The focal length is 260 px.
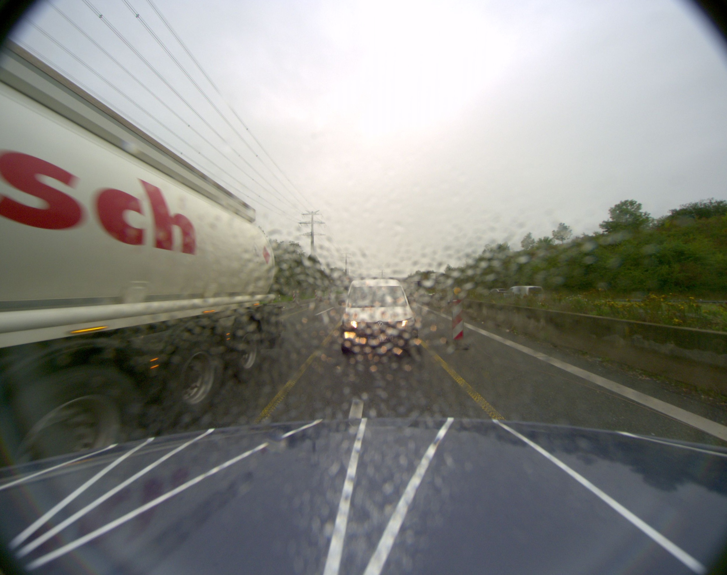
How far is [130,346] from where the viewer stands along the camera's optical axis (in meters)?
2.31

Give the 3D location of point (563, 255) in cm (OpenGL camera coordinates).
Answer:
(4017, 697, -5152)

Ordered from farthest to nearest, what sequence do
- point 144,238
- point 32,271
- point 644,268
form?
point 644,268 → point 144,238 → point 32,271

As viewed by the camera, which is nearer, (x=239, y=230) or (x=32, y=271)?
(x=32, y=271)

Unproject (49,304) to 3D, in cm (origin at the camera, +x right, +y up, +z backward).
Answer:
(-222, -10, -179)

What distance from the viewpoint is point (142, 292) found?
2506 millimetres

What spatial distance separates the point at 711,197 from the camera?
5259 cm

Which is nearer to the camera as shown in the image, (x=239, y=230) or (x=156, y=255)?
(x=156, y=255)

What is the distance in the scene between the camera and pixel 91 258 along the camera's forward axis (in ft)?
6.58

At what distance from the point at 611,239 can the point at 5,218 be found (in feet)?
223

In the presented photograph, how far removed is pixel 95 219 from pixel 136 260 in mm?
425

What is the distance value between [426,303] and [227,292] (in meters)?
20.7

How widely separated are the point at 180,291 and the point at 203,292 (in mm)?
449

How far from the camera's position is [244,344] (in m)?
4.34

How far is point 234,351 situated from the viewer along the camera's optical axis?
3.96 metres

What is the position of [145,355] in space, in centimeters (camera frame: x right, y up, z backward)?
(-212, -62, -246)

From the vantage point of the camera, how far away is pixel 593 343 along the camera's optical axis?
5.25m

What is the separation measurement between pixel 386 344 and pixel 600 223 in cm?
7356

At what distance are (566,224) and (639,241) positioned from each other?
24.5 metres

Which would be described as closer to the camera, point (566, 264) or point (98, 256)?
point (98, 256)

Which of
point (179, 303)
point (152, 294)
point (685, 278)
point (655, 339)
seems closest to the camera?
point (152, 294)

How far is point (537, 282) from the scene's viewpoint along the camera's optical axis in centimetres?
5167

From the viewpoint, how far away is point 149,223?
2.61m
